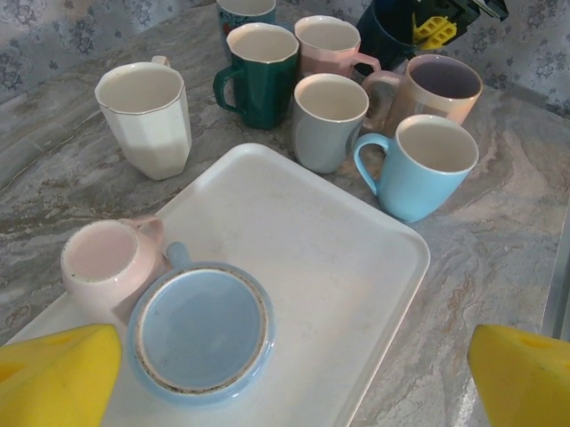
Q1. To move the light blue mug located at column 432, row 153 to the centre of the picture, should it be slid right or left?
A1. Left.

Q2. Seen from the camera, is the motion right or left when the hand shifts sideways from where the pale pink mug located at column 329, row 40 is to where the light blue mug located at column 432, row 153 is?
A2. Right.

